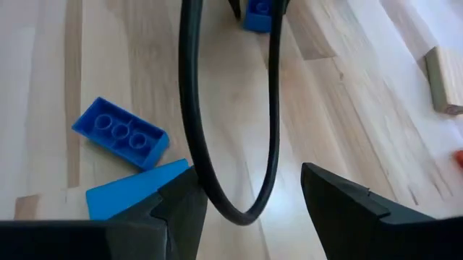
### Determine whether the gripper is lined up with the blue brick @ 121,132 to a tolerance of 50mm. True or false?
false

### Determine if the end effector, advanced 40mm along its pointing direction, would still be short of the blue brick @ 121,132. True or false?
true

